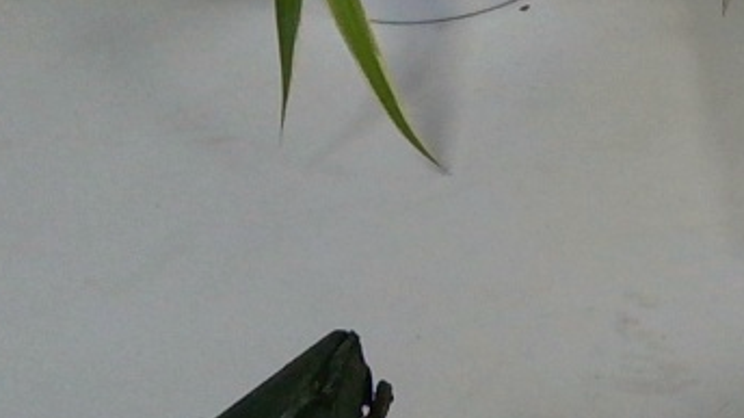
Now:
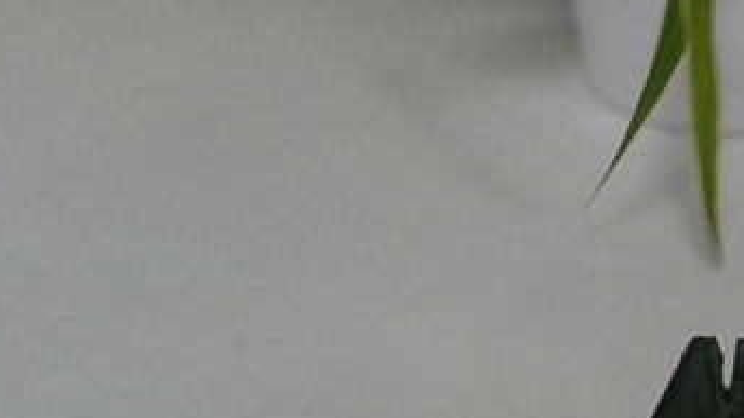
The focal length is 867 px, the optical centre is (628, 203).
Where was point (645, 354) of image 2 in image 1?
[361, 286]
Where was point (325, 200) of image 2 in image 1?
[20, 196]
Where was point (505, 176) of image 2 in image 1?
[220, 121]
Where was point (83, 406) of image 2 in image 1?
out of view
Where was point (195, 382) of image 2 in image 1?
out of view
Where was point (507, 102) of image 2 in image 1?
[229, 35]
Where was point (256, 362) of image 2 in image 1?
out of view
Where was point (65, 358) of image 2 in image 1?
out of view
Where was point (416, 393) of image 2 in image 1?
[109, 392]
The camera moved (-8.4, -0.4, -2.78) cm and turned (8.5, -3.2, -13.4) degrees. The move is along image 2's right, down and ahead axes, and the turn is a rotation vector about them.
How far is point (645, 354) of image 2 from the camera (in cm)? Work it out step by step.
Same point in image 1: (361, 286)
Lens distortion: small
With the camera's turn undone = (361, 286) rotated by (-8.5, 3.2, 13.4) degrees = (381, 355)
Parallax in x = 381 − 645 = -264 px
Pixels from centre = 381 − 628 = -247 px
Depth = (focal length × move right − pixels from centre × move ahead) ÷ parallax = (867 × (-8.4) − (-247) × (-2.78)) ÷ (-264) = (-7282.8 − 686.66) ÷ (-264) = -7969.46 ÷ (-264) = 30.2 cm
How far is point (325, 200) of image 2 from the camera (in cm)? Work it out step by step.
Same point in image 1: (20, 196)
Lens distortion: too large to triangulate
Estimated depth ≈ 36.9 cm
